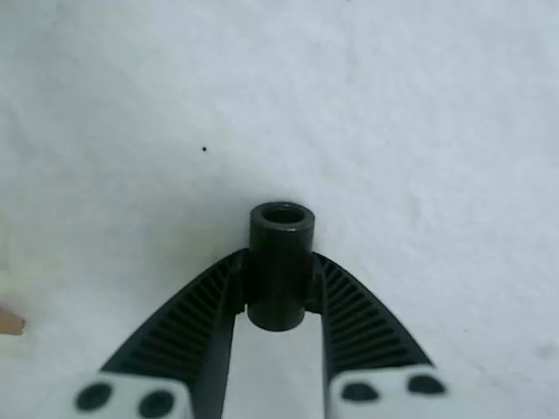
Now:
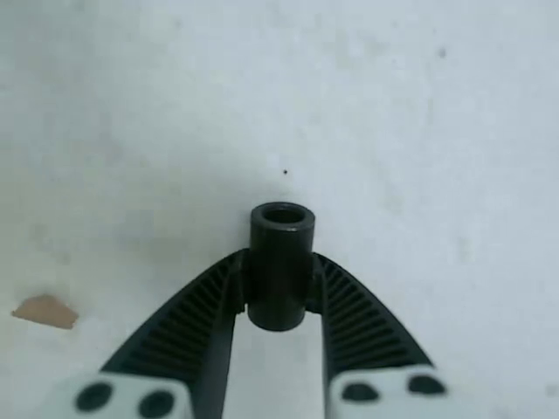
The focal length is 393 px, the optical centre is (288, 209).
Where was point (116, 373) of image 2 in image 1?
on the gripper
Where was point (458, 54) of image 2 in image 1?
out of view
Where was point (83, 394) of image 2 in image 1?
on the gripper
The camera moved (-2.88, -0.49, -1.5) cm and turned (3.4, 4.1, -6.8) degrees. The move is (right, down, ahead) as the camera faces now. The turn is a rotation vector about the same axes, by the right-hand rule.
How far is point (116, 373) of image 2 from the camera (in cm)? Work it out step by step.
In image 1: it moves with the camera, so can't triangulate
Depth by eye ≈ 8.2 cm
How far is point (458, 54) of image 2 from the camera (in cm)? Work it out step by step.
In image 1: out of view, so can't triangulate
Depth by eye ≈ 12.9 cm
